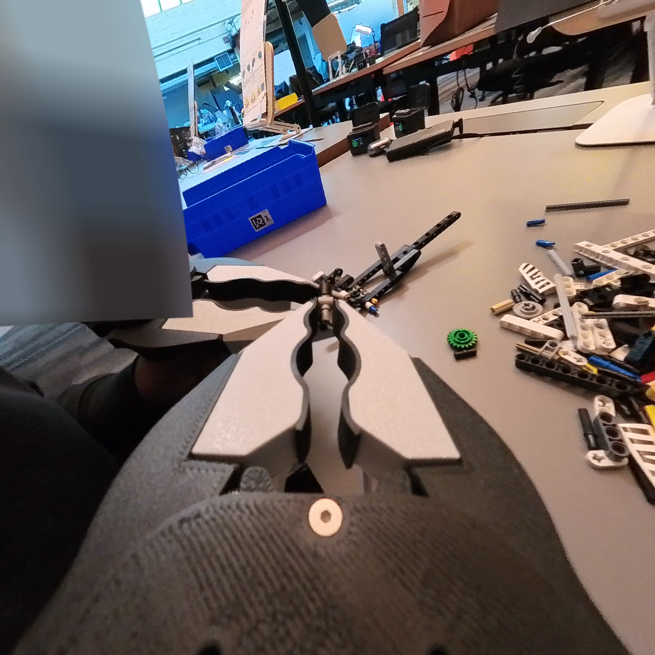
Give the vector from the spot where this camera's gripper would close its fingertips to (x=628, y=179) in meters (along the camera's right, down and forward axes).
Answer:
(0.319, -0.142, 0.139)

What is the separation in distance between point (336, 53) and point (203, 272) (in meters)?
3.003

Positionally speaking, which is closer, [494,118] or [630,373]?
[630,373]

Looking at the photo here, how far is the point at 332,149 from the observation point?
79.0 cm

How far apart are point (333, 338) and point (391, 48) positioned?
11.643 feet

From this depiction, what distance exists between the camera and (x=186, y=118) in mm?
4703

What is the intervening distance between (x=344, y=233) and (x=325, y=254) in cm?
5.7

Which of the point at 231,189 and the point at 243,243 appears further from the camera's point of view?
the point at 243,243

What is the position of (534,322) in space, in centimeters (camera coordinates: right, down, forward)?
(15.7, -0.4, 20.8)

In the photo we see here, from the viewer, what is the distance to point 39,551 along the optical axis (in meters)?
0.127

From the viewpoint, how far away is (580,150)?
366 millimetres

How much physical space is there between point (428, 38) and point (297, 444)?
2584mm

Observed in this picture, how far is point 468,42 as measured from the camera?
4.815 ft

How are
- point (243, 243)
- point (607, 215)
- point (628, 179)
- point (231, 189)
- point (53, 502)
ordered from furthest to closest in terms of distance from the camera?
point (243, 243)
point (231, 189)
point (628, 179)
point (607, 215)
point (53, 502)

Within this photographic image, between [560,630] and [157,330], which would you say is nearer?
[560,630]

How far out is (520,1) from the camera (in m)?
0.345

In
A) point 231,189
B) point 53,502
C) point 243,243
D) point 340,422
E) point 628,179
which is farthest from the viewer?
point 243,243

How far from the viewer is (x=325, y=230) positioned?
1.522ft

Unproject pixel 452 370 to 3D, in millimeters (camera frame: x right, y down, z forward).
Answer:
(94, 33, 207)

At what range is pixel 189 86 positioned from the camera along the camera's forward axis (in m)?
1.888

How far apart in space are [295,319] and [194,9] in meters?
6.966

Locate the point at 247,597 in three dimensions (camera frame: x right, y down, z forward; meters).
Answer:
(-0.012, 0.040, 0.041)

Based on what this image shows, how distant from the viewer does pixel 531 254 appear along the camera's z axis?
0.264 metres

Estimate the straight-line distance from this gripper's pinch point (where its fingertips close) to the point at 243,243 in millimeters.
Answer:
450

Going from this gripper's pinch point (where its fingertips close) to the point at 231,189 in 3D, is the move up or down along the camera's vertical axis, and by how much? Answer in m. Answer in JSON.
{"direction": "up", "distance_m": 0.223}

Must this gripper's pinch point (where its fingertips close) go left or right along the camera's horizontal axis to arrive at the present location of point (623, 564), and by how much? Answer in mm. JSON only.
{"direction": "right", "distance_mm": 127}

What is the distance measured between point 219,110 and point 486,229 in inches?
232.09
